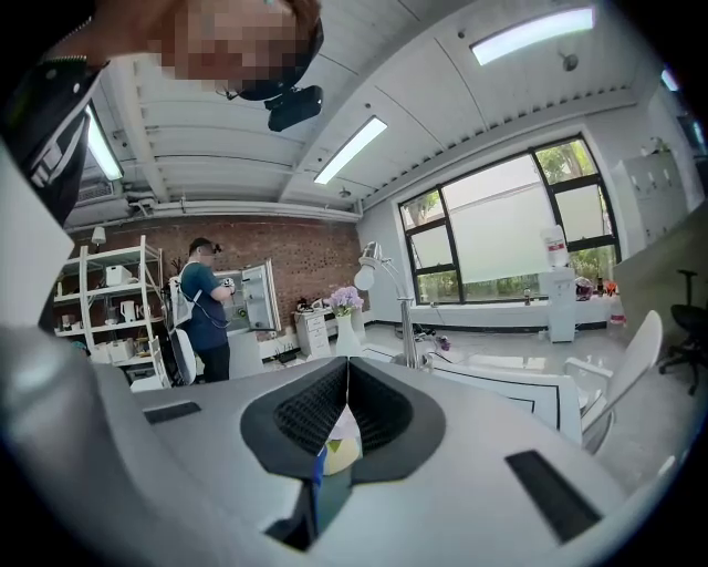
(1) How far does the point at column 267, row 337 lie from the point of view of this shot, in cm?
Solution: 250.4 centimetres
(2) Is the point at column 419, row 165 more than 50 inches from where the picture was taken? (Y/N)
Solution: Y
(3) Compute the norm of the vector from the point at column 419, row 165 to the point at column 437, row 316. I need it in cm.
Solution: 264.2 centimetres
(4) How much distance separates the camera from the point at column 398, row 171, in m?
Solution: 2.623 metres
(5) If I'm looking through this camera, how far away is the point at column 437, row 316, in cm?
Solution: 268.1 centimetres
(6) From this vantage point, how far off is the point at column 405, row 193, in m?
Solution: 2.909 metres
